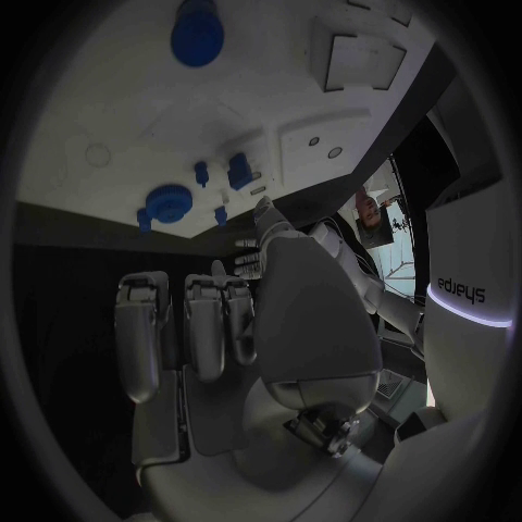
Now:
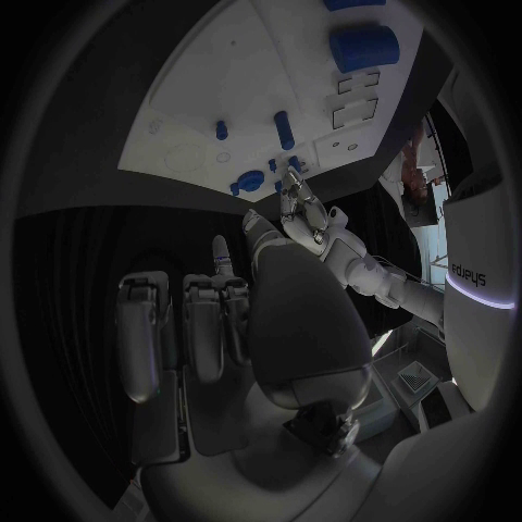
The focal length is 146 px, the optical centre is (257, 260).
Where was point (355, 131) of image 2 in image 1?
[347, 120]
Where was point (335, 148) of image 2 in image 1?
[311, 150]
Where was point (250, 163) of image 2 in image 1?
[160, 169]
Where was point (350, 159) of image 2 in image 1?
[325, 175]
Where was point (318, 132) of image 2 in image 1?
[288, 108]
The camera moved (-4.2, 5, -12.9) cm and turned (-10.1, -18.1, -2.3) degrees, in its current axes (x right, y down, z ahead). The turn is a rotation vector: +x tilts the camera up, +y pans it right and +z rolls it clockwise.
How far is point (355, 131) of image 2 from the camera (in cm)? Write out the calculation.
Match in image 1: (347, 120)
Lens distortion: too large to triangulate
Depth by eye ≈ 18.2 cm
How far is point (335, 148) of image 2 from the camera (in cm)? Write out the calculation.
Match in image 1: (311, 150)
Lens distortion: too large to triangulate
Depth by eye ≈ 23.4 cm
